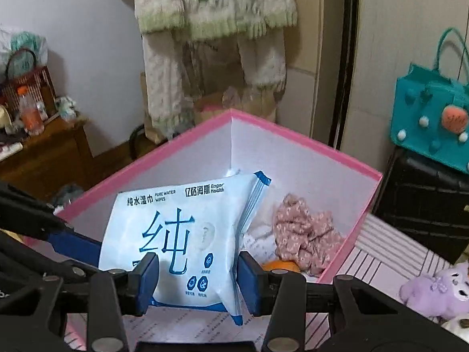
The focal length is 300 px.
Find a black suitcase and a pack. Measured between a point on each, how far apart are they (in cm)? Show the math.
Black suitcase: at (437, 205), depth ≈ 61.1 cm
Pack: at (195, 225), depth ≈ 15.5 cm
Offset in the image plane ≈ 66.6 cm
Depth offset = 61.1 - 15.5 = 45.6 cm
Distance = √(offset in the image plane² + depth offset²) = √(66.6² + 45.6²) = 80.7 cm
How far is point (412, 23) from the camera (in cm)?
57.1
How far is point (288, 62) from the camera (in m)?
1.079
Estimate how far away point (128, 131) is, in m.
1.550
